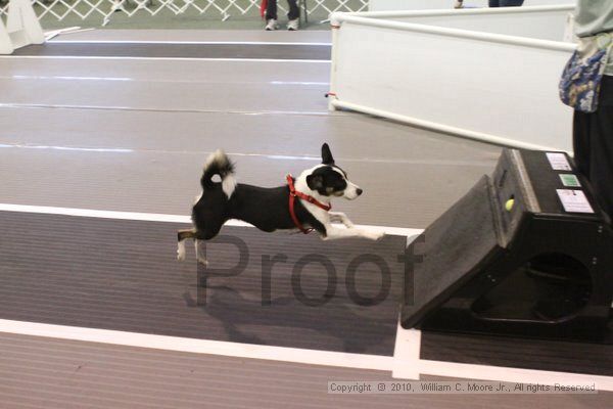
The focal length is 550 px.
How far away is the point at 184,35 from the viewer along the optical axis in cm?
831

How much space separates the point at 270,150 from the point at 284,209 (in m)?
1.74

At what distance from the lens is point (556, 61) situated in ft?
12.2

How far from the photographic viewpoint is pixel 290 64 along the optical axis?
654 cm

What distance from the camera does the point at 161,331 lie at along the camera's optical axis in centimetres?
230

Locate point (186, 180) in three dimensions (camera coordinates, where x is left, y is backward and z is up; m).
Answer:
(0.81, -3.72, 0.16)

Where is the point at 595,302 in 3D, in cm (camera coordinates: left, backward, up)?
(-108, -206, -36)

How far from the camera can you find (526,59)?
3846mm

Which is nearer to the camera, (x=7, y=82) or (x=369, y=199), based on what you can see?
(x=369, y=199)

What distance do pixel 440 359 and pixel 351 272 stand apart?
2.21ft

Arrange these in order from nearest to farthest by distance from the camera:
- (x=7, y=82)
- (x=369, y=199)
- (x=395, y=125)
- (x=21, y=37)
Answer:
1. (x=369, y=199)
2. (x=395, y=125)
3. (x=7, y=82)
4. (x=21, y=37)

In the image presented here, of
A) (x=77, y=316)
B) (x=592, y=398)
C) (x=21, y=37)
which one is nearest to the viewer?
(x=592, y=398)

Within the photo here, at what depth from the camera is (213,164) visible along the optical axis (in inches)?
93.0

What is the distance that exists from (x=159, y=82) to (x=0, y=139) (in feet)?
6.30

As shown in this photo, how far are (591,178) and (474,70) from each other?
7.07ft

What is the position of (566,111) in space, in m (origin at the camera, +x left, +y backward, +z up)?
(-1.77, -3.77, 0.63)

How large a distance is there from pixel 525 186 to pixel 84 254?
7.07 ft

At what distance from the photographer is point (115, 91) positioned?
575cm

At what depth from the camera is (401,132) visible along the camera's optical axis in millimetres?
4484

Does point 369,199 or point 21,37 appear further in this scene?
point 21,37

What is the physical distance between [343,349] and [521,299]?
0.76 meters

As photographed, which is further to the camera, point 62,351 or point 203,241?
point 203,241

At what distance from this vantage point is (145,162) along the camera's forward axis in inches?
159
